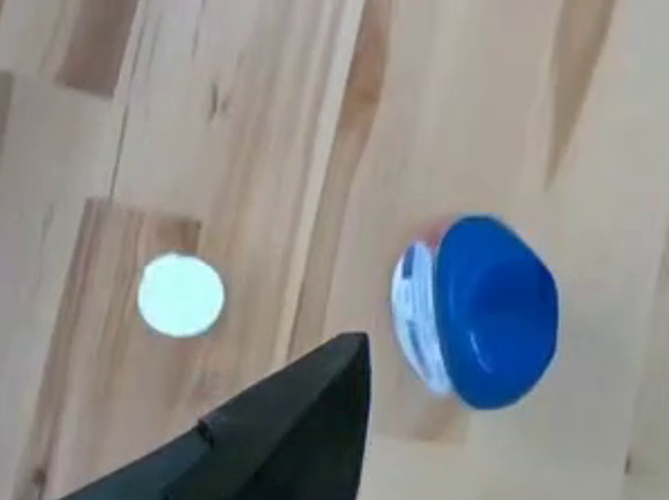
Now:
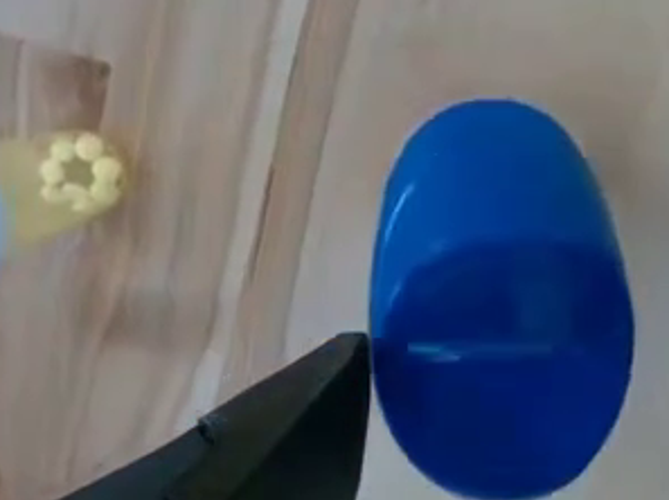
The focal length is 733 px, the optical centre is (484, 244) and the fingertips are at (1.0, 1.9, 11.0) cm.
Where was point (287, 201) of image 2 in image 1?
[312, 307]
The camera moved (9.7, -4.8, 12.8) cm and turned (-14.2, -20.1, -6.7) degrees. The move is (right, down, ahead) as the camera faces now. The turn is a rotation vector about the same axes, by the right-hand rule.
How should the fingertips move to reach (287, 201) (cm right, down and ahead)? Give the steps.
Same point in image 1: (312, 307)
Lens distortion: small
Corrected for the turn = (312, 307) rotated by (14.2, 20.1, 6.7) degrees = (578, 118)
Parallax in x = 578 - 287 = 291 px
Pixels from centre = 578 - 484 = 94 px
Depth = (focal length × move right - pixels from centre × move ahead) / parallax = (733 × 9.7 - 94 × 12.8) / 291 = (7110.1 - 1203.2) / 291 = 5906.9 / 291 = 20.3 cm
Right of the camera = (x - centre x) × depth / focal length = (287 - 484) × 20.3 / 733 = -5.5 cm
Down from the camera = (y - centre y) × depth / focal length = (201 - 244) × 20.3 / 733 = -1.2 cm
Offset = (right, down, depth) - fingertips = (-5.5, -1.2, 20.3) - (1.0, 1.9, 11.0) = (-6.5, -3.1, 9.3) cm
Would closing now pinch that exact spot? no
